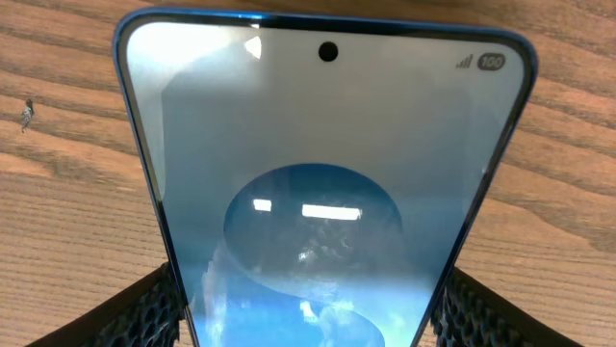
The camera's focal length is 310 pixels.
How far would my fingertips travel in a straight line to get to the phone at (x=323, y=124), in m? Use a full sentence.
The distance separating the phone at (x=323, y=124) from the fingertips is 0.050 m.
